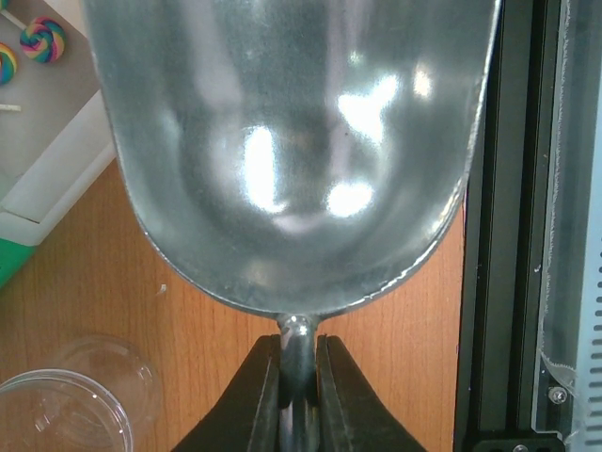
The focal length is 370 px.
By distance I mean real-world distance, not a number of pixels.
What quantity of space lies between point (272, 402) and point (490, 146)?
24.5 cm

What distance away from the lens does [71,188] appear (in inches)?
7.95

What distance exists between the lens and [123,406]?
247mm

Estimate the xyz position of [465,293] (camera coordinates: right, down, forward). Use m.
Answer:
(0.118, 0.046, 0.257)

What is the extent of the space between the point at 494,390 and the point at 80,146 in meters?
0.313

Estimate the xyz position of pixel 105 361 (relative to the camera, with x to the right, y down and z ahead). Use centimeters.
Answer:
(-12.8, 8.9, 24.4)

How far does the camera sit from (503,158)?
0.252 metres

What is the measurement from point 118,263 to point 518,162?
0.279m

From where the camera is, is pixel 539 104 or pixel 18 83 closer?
pixel 18 83

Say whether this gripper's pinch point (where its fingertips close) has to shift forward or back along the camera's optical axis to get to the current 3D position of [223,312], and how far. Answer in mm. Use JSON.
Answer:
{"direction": "forward", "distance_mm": 151}

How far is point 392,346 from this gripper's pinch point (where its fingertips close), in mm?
180

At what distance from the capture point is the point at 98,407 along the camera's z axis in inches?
8.28

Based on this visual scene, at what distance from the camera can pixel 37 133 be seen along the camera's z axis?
0.748 feet

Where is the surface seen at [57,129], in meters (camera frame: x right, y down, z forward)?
(-0.151, -0.062, 0.229)

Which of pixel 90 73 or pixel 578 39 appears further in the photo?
pixel 578 39

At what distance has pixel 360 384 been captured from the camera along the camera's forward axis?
0.218 feet

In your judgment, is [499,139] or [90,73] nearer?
[90,73]

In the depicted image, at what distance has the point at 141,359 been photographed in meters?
0.246

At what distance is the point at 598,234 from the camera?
0.260 m

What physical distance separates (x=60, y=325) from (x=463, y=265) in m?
0.276

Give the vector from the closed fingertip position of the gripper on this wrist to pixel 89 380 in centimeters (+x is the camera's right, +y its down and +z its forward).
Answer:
(-11.4, 4.9, 10.4)

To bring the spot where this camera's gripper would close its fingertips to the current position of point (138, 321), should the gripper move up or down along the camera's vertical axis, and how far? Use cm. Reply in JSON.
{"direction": "down", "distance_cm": 2.8}

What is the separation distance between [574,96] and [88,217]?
337 mm

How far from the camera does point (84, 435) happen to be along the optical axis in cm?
24.7

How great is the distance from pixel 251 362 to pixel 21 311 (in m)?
0.238
